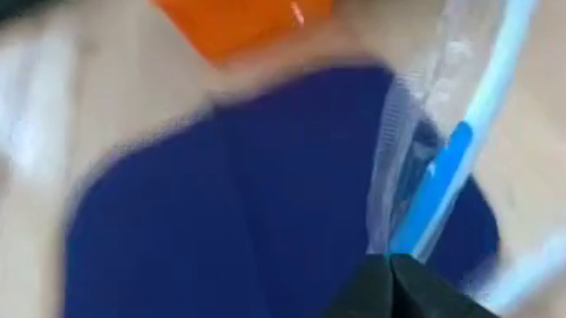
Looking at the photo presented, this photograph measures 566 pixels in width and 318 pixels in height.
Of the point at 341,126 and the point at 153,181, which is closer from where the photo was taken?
the point at 341,126

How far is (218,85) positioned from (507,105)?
0.573 ft

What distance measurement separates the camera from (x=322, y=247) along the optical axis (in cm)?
21.6

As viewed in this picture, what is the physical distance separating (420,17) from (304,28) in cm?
7.6

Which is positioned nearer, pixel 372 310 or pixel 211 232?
pixel 372 310

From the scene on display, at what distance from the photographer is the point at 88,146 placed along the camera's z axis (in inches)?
13.51

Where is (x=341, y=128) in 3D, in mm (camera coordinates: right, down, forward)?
(29, -15, 264)

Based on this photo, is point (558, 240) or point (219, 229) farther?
point (219, 229)

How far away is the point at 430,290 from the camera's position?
0.08 meters

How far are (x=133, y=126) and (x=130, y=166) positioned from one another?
39 millimetres

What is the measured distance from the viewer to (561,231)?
0.597 ft

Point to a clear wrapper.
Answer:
[473, 80]

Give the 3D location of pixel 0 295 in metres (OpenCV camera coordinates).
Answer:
(-0.138, 0.068, 0.273)

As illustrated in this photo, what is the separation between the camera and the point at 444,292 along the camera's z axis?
8.1 centimetres

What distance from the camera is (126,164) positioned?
0.31 m

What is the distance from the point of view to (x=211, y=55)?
13.64 inches

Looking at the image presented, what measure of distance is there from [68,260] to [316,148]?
0.13 meters

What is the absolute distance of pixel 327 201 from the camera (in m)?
0.23
